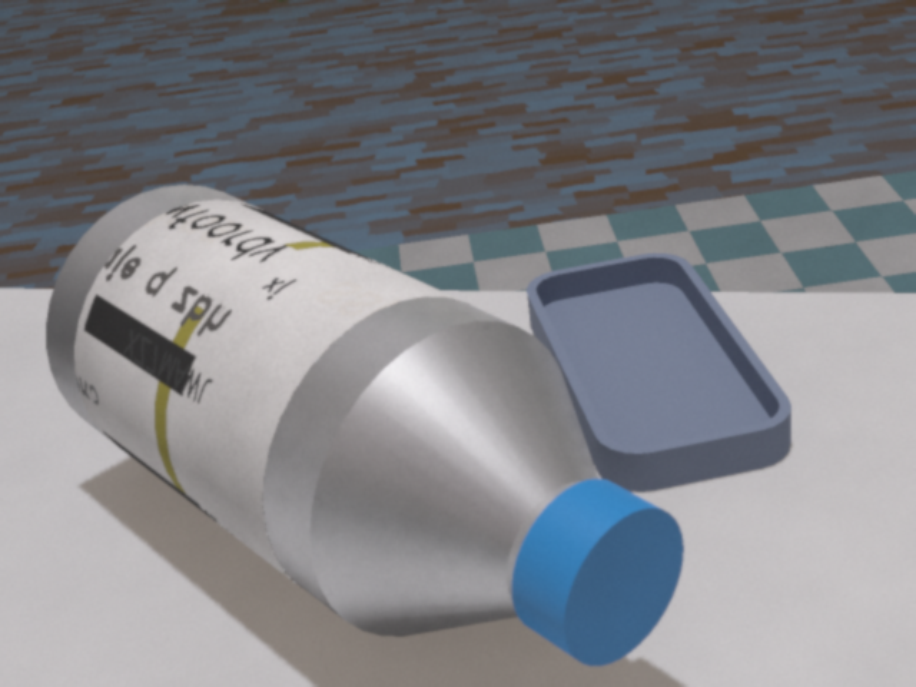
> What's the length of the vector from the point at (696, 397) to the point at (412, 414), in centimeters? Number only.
11.7
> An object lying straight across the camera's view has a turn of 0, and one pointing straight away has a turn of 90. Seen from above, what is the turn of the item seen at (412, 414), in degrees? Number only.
49
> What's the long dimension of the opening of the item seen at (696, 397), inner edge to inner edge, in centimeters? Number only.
8.8
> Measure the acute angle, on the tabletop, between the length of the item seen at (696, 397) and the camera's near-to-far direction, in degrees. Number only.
6
